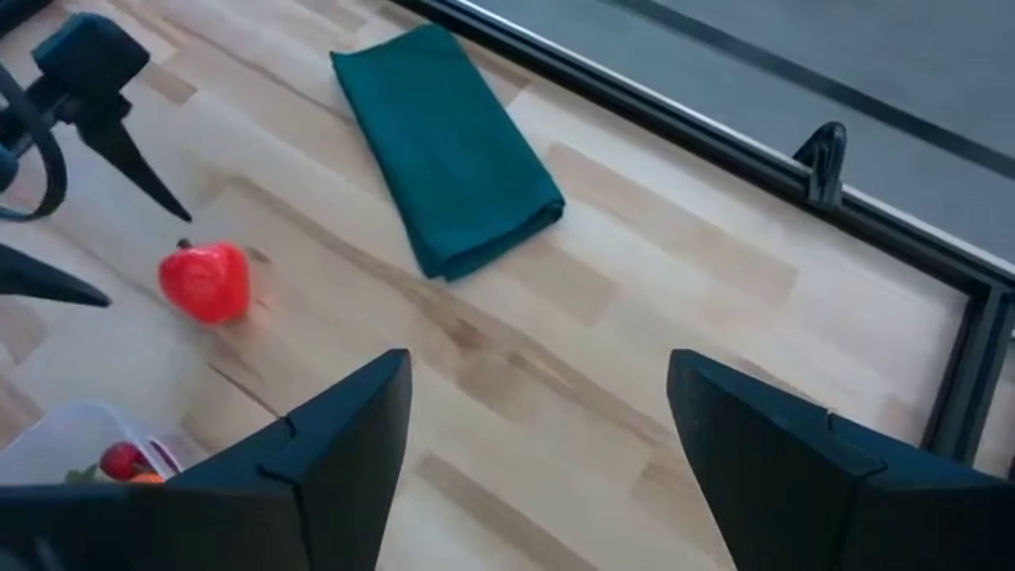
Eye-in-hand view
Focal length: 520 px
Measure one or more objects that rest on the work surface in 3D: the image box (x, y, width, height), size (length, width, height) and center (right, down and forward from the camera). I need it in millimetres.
green folded cloth: [331, 25, 234, 256]; [235, 118, 18]; [-54, -122, 433] mm

